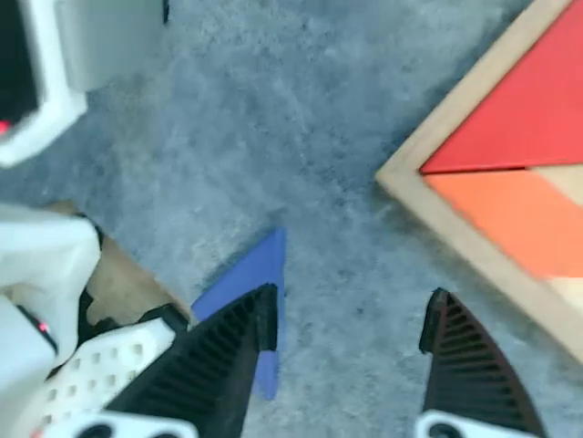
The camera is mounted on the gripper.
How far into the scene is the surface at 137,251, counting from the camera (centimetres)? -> Approximately 16.6 centimetres.
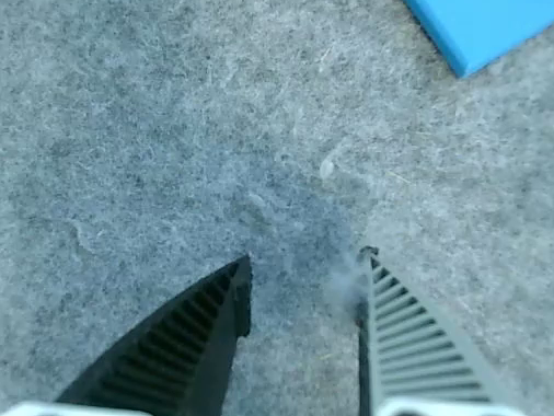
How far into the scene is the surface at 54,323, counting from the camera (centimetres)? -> Approximately 14.0 centimetres.
